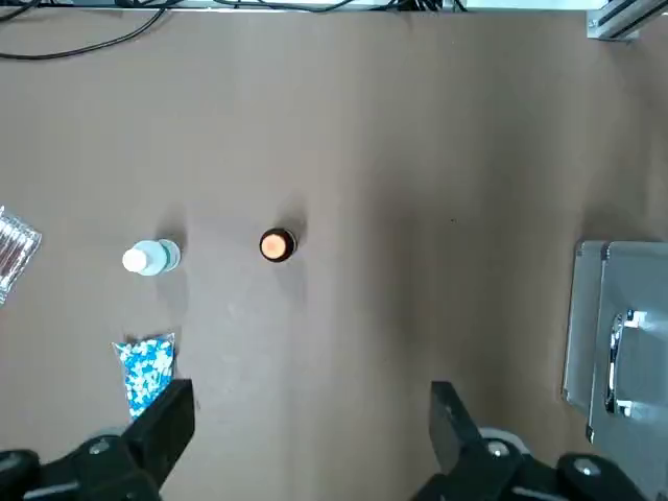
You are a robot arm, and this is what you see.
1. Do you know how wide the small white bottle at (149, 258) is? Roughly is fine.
5 cm
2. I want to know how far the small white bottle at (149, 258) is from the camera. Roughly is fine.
50 cm
